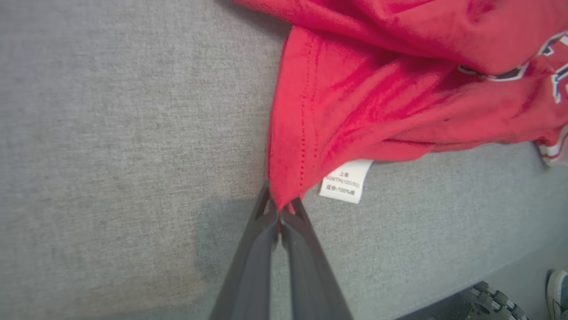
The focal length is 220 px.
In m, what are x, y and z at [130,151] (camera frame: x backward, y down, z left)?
(-0.097, -0.009, 0.069)

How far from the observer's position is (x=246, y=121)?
0.367 feet

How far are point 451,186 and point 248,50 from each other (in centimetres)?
16.3

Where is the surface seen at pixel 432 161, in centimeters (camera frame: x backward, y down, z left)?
(-14.9, -0.6, -10.3)

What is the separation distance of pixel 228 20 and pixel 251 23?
0.013 m

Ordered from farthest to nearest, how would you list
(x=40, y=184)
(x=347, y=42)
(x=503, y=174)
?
(x=503, y=174) > (x=347, y=42) > (x=40, y=184)

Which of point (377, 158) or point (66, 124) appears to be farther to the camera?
point (377, 158)

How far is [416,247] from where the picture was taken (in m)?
0.142

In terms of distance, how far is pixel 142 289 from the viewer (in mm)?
96

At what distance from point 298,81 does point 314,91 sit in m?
0.010

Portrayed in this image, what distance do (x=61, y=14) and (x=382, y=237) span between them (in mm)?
207

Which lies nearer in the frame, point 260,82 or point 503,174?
point 260,82

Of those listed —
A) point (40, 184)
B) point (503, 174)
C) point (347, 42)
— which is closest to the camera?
point (40, 184)

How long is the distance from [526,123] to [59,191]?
0.938 ft

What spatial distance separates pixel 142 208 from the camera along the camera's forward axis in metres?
0.097

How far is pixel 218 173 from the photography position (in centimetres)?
10.5

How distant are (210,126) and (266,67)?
0.046 meters

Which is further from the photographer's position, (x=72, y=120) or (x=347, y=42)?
(x=347, y=42)

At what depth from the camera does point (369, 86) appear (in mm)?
120

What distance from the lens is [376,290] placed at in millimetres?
132

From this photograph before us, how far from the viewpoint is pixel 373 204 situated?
0.437 ft

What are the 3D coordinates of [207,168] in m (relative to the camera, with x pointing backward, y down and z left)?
(-0.104, -0.001, 0.037)

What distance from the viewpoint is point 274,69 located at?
0.120m
